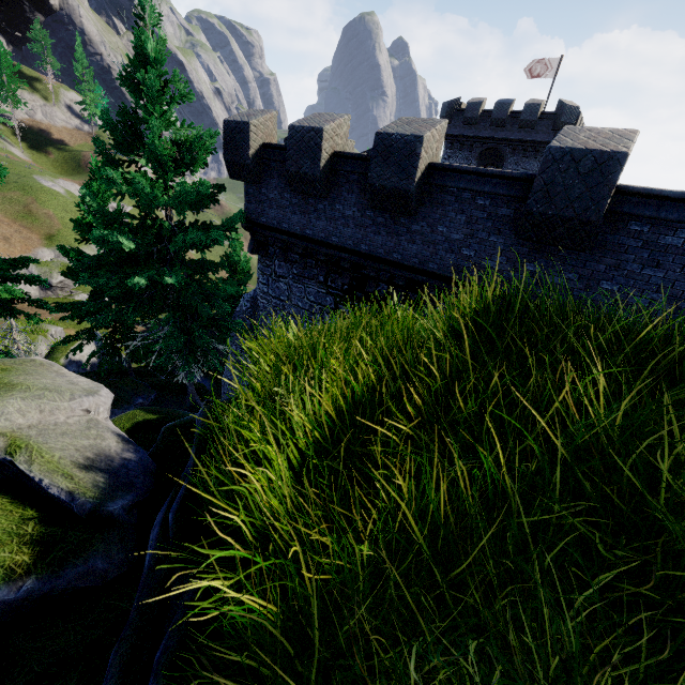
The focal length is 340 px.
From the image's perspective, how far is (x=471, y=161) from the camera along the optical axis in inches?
1335

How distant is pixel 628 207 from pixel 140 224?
1307 cm

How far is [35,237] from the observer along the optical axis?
39438 mm

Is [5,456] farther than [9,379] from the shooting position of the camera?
No

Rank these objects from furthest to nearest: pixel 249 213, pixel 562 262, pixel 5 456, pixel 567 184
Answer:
1. pixel 249 213
2. pixel 562 262
3. pixel 567 184
4. pixel 5 456

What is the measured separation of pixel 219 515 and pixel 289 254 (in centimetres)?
1154

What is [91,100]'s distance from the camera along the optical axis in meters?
57.7

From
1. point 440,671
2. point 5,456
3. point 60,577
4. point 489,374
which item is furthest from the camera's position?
point 5,456

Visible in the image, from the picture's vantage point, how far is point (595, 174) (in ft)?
21.0

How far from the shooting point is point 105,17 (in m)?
79.0

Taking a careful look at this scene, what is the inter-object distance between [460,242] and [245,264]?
19.8m

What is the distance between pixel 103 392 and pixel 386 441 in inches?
172

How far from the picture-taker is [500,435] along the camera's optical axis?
1967mm

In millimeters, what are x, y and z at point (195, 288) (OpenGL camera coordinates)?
(-4901, 1800, -11406)

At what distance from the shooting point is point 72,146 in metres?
61.8

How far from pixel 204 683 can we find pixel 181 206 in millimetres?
11255

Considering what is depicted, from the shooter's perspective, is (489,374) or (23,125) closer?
(489,374)

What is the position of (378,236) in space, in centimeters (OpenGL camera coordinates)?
(104, 309, -995)

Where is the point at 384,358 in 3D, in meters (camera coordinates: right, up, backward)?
(0.38, -0.14, -3.10)

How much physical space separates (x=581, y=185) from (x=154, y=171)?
425 inches

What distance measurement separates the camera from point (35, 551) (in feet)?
9.41

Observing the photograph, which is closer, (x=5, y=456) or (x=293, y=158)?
(x=5, y=456)

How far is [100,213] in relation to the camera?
1049 centimetres
